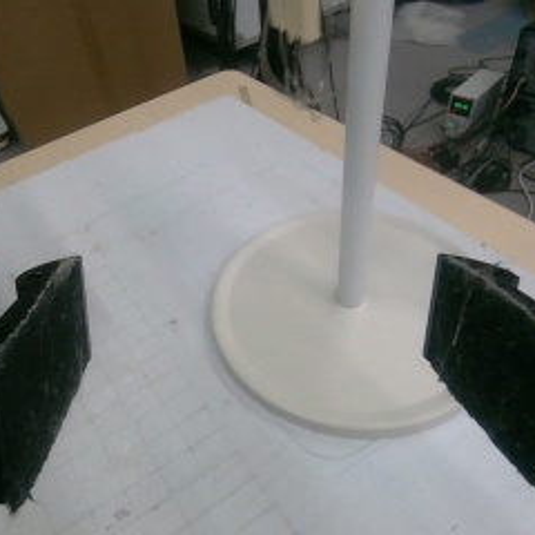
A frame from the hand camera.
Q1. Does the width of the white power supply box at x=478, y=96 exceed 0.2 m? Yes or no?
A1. No.

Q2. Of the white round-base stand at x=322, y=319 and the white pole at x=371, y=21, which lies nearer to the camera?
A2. The white pole is nearer.

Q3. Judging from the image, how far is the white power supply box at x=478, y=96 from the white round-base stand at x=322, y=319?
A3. About 1.431 m.

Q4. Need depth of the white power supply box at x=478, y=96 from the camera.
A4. The white power supply box at x=478, y=96 sits about 1.451 m away.

